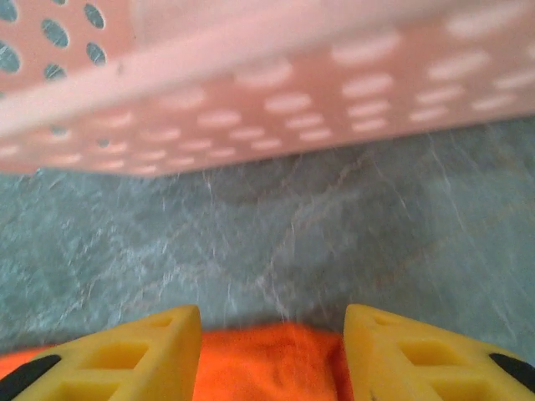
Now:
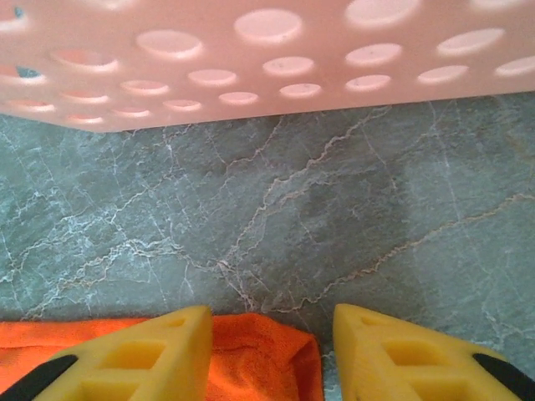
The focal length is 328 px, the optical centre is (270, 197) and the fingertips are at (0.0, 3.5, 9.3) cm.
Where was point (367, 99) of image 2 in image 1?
[372, 133]
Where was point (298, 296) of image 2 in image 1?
[327, 305]
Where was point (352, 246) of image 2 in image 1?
[371, 258]
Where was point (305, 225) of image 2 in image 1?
[329, 243]
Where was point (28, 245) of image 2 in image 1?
[94, 275]
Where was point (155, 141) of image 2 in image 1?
[197, 181]
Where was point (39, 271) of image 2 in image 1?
[104, 297]
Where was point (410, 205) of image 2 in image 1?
[418, 220]
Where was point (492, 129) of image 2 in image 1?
[484, 149]
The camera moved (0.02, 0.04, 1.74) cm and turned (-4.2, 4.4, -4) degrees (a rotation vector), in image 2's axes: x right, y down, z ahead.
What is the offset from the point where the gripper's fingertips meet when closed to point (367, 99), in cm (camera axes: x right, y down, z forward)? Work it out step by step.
Same point in image 1: (372, 133)
Lens distortion: small
Corrected for the turn = (372, 133) rotated by (4.2, -4.4, 4) degrees = (351, 116)
Parallax in y = 116 - 99 = 17 px
Pixels from centre = 116 - 197 = -81 px
Depth = (focal length * move down - pixels from centre * move ahead) / parallax = (328 * 0.04 - (-81) * 1.74) / 17 = (13.12 - (-140.94)) / 17 = 154.06 / 17 = 9.1 cm
Right of the camera = (x - centre x) * depth / focal length = (367 - 270) * 9.1 / 328 = 2.7 cm
Down from the camera = (y - centre y) * depth / focal length = (99 - 197) * 9.1 / 328 = -2.7 cm
From the fingertips = (right, down, depth) - fingertips = (2.7, -2.7, 9.1) - (0.0, 3.5, 9.3) = (2.7, -6.2, -0.2) cm
Would closing now pinch that exact spot? no
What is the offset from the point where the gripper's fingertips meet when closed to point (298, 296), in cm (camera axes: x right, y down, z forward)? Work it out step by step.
Same point in image 1: (327, 305)
Lens distortion: small
Corrected for the turn = (327, 305) rotated by (4.2, -4.4, 4) degrees = (294, 281)
Parallax in y = 281 - 296 = -15 px
Pixels from centre = 281 - 197 = 84 px
Depth = (focal length * move down - pixels from centre * move ahead) / parallax = (328 * 0.04 - 84 * 1.74) / (-15) = (13.12 - 146.16) / (-15) = -133.04 / (-15) = 8.9 cm
Right of the camera = (x - centre x) * depth / focal length = (298 - 270) * 8.9 / 328 = 0.8 cm
Down from the camera = (y - centre y) * depth / focal length = (296 - 197) * 8.9 / 328 = 2.7 cm
From the fingertips = (right, down, depth) - fingertips = (0.8, 2.7, 8.9) - (0.0, 3.5, 9.3) = (0.8, -0.8, -0.4) cm
Would closing now pinch that exact spot? yes
